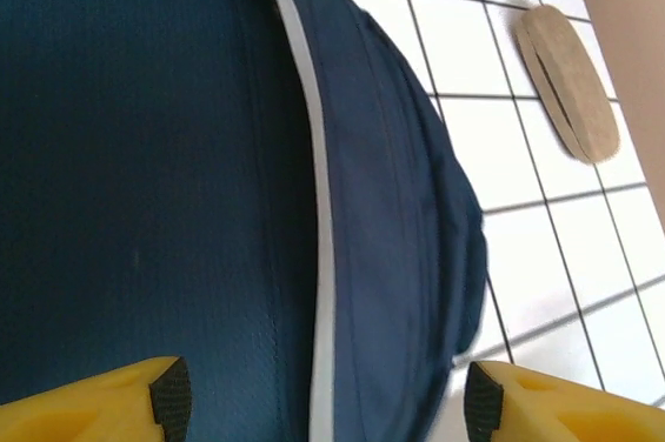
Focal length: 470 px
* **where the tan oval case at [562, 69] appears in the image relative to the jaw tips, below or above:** Above
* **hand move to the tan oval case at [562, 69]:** Right 22 centimeters; up 0 centimeters; forward 37 centimeters
